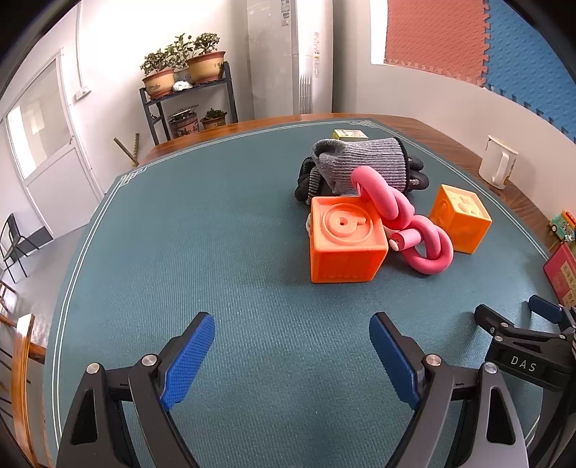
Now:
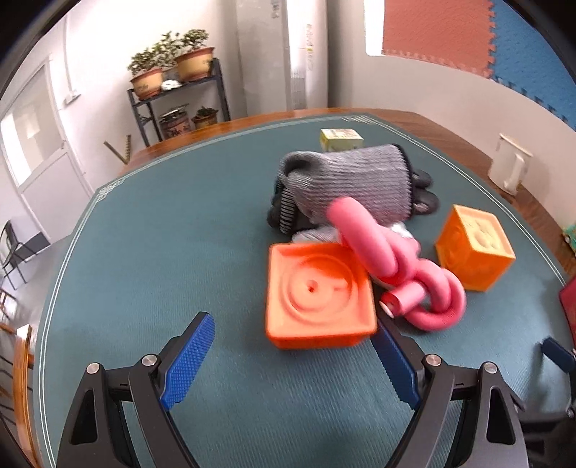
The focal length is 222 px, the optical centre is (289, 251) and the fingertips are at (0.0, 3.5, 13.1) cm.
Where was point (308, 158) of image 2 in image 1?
[334, 143]
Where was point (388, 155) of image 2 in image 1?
[390, 144]
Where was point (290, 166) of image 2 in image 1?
[320, 149]
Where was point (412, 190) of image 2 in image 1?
[407, 168]
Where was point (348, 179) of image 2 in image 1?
[362, 158]
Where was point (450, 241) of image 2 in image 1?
[439, 212]
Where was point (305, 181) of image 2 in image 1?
[331, 159]
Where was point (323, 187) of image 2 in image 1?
[344, 163]
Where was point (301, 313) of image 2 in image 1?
[337, 237]
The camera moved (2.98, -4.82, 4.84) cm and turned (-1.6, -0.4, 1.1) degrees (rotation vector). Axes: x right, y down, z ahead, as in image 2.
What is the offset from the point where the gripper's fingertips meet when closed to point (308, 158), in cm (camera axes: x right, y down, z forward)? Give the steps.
Match in image 1: (334, 143)
Lens distortion: too large to triangulate
Estimated depth ≈ 15.3 cm
Right of the camera ≈ 1.4 cm
Down from the camera ≈ -6.9 cm
From the fingertips = (right, down, depth) - fingertips = (1.4, -6.9, 15.3) - (0.0, 3.5, 13.1) = (1.4, -10.4, 2.2) cm
If I closed now, would that point be between the fingertips? no
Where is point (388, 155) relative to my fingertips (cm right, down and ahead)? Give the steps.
Match in image 1: (390, 144)
Lens distortion: too large to triangulate
Estimated depth ≈ 14.6 cm
Right of the camera ≈ 7.5 cm
Down from the camera ≈ -7.4 cm
From the fingertips = (right, down, depth) - fingertips = (7.5, -7.4, 14.6) - (0.0, 3.5, 13.1) = (7.5, -10.9, 1.5) cm
If I closed now, would that point be between the fingertips? no
